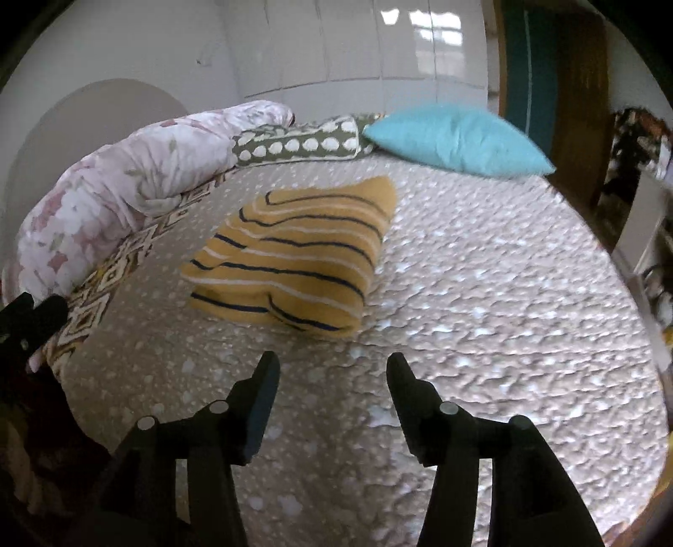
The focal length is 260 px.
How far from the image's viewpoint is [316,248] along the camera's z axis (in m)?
0.252

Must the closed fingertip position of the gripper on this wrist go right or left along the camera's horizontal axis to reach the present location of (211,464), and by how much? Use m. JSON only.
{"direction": "left", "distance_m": 0.033}

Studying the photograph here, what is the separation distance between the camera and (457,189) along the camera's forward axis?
434 mm

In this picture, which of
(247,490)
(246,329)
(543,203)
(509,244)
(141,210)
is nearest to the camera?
(247,490)

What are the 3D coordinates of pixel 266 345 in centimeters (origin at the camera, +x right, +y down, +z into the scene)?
(-6.4, 5.4, 24.2)

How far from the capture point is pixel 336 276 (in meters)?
0.224

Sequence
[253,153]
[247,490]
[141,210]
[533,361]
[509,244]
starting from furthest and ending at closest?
[253,153] > [141,210] > [509,244] > [533,361] > [247,490]

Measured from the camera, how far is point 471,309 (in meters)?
0.240

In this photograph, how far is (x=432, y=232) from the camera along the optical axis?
34.3 cm

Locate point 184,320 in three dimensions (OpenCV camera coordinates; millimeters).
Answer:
(-182, 38, 282)

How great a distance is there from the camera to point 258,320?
10.23 inches

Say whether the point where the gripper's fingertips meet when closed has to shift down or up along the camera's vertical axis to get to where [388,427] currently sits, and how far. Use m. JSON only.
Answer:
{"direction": "down", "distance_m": 0.068}

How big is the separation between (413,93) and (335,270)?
2121 mm

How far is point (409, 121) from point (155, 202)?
0.634 m

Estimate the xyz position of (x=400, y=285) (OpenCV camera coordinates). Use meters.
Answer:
(0.075, -0.005, 0.276)

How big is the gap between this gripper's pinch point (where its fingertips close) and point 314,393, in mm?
89

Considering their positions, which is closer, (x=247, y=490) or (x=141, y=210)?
(x=247, y=490)

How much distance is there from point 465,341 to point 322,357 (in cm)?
13.4

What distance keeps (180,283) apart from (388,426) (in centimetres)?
33.2

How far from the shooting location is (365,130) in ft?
1.551

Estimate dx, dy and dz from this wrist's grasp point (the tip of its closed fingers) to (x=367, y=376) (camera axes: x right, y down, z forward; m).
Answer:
(0.029, 0.036, 0.078)

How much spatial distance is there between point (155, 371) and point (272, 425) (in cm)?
15.5

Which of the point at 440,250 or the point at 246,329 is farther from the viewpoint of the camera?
the point at 440,250

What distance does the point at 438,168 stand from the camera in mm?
509

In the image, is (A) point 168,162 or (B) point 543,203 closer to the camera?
(B) point 543,203

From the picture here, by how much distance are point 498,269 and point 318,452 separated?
0.283m

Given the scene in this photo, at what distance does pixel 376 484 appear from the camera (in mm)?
144
